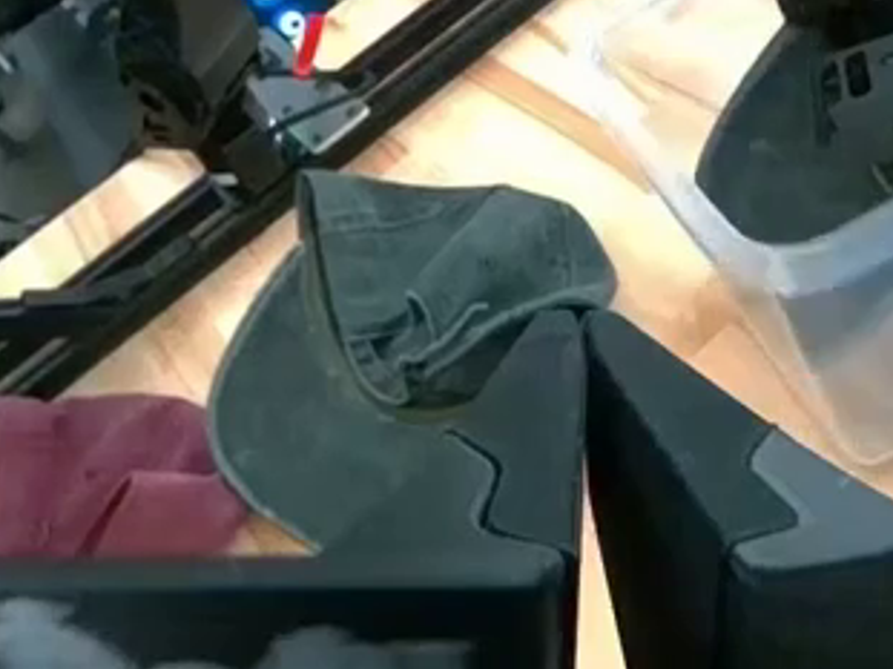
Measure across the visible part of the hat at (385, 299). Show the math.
True span ≈ 20.6 cm
Edge pixels: (216, 448), (510, 191)
Span in pixels = √((510 - 216)² + (448 - 191)²) = 390 px
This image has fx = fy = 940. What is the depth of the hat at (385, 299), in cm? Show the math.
Distance from the camera = focal length · true span / span in pixels = 940 · 20.6 / 390 = 49.7 cm
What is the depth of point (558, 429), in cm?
7.5
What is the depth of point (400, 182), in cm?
62.4
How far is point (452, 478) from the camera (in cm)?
6.7
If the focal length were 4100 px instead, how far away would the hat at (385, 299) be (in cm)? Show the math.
Distance from the camera = focal length · true span / span in pixels = 4100 · 20.6 / 390 = 216.6 cm
